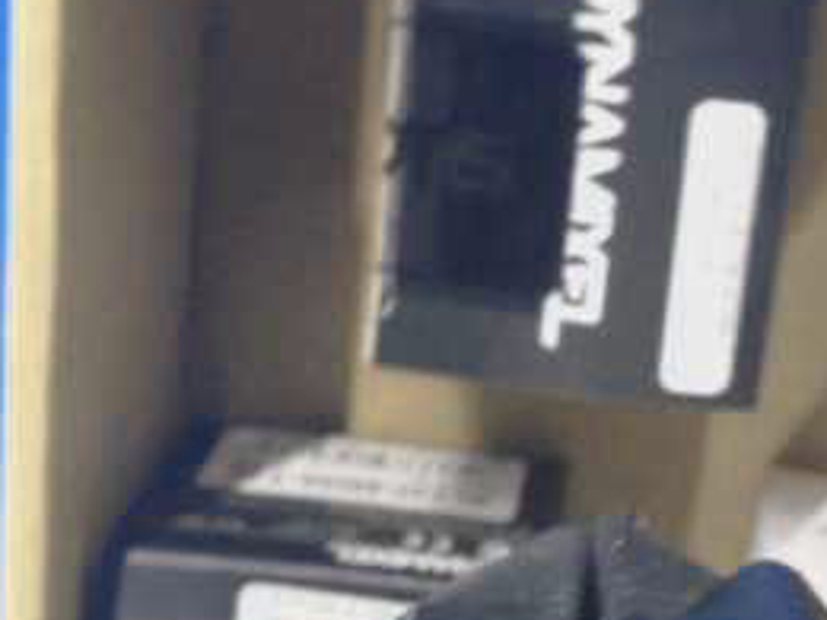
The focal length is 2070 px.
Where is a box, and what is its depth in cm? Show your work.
Location: (596, 147)
Opposite edges: (395, 125), (787, 169)
Size in pixels = sqrt((787 - 395)^2 + (169 - 125)^2) = 394 px
True size ≈ 4.6 cm
Distance from the camera = focal length * true size / size in pixels = 2070 * 4.6 / 394 = 24.2 cm
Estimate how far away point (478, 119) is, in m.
0.239
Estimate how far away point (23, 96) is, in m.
0.227
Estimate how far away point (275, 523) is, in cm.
27.2
